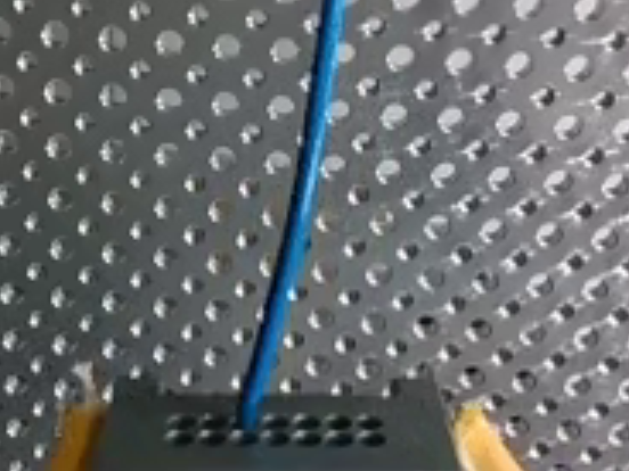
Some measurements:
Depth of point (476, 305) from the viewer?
39.0 centimetres
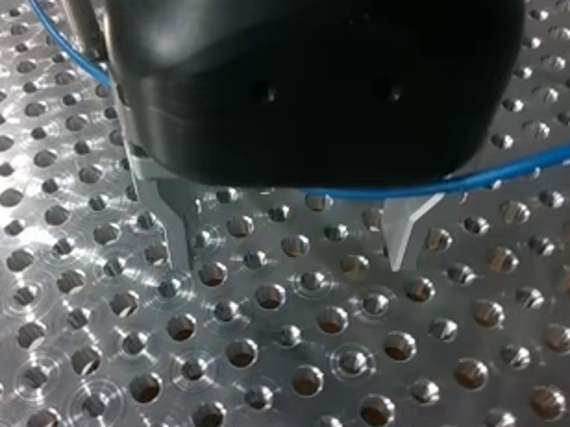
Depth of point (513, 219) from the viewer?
18.9 centimetres
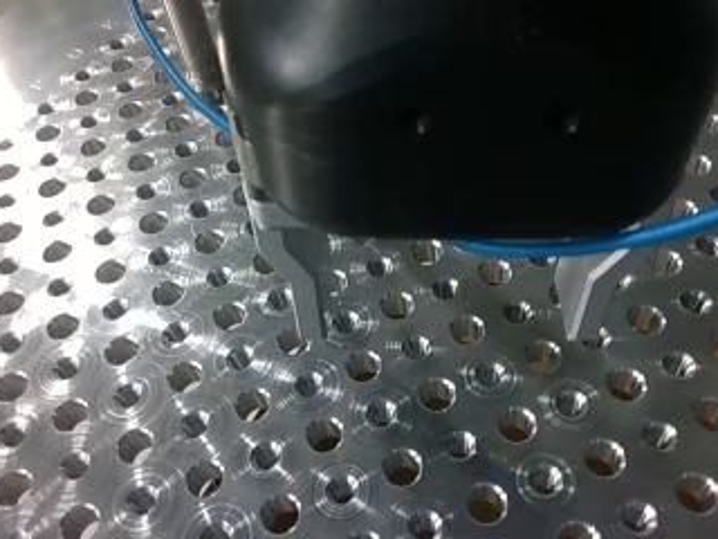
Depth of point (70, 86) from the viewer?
25.8 centimetres
